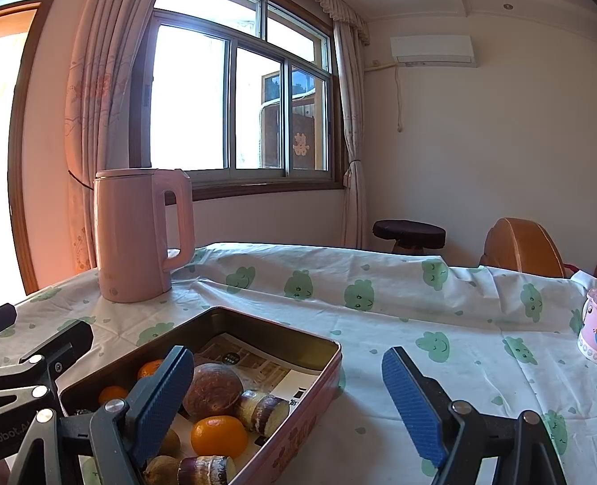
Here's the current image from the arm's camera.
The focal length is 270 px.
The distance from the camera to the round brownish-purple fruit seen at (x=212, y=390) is 0.166 meters.
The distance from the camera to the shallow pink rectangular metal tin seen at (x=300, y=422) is 0.150 meters.
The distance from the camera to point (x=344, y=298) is 0.387 meters.
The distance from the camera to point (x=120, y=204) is 0.356 meters.
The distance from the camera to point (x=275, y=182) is 1.748 meters.
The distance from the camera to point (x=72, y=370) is 0.200 meters.
